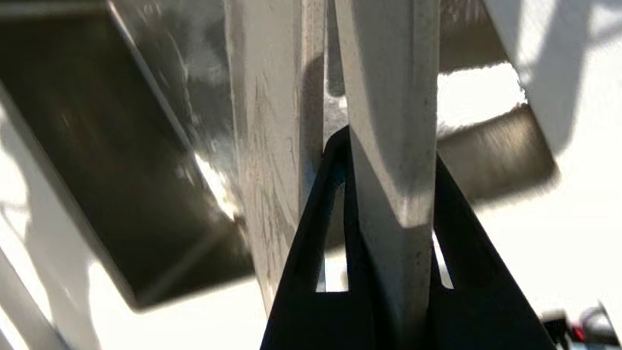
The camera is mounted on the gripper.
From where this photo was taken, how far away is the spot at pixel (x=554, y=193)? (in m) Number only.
0.350
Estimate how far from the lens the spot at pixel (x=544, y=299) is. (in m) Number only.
0.380
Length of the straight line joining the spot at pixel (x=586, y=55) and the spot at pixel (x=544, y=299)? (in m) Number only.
0.191
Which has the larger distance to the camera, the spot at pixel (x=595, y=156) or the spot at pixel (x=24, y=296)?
spot at pixel (x=24, y=296)
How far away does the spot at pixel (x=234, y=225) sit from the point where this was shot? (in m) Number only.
0.747
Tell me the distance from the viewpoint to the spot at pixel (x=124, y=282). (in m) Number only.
0.606
